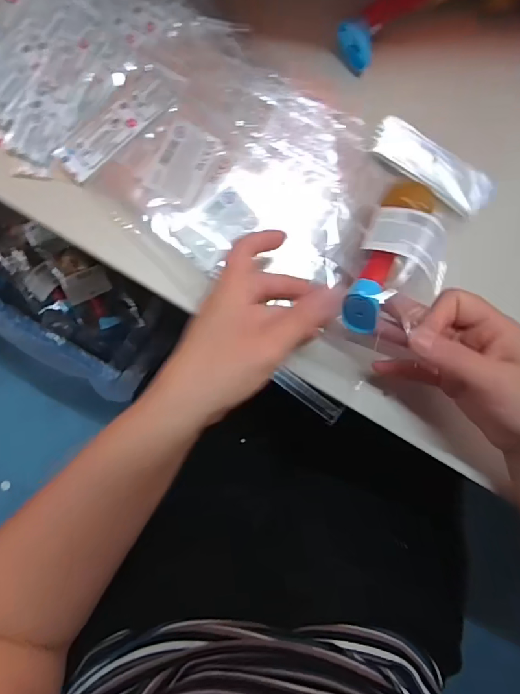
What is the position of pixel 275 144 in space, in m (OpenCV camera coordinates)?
(0.013, -0.161, 0.358)

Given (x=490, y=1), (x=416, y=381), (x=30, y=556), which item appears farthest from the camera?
(x=490, y=1)

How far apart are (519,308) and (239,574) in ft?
1.771

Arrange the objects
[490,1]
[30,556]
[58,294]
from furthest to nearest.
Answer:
[58,294]
[490,1]
[30,556]

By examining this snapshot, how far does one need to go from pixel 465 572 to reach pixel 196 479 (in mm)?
337

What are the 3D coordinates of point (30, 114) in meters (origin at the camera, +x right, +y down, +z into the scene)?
(-0.173, -0.176, 0.339)

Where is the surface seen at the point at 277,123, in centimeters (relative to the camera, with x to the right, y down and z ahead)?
(1.4, -17.9, 36.0)

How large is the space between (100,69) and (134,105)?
35 millimetres

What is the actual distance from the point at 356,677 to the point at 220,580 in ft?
0.535

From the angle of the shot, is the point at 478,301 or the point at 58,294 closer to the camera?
the point at 478,301

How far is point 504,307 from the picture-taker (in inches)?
26.89

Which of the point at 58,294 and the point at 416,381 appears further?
the point at 58,294

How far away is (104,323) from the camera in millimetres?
660

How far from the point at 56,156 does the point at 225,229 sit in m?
0.138

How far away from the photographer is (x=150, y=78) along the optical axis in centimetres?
34.8

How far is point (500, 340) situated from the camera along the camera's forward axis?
0.947ft

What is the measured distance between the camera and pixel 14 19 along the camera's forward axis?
332mm

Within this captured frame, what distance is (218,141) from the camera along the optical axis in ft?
1.163

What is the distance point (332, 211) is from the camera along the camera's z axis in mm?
353

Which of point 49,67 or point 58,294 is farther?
point 58,294

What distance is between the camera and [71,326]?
646 millimetres

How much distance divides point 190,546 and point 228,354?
280 mm

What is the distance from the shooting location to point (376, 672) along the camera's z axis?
33.9 cm
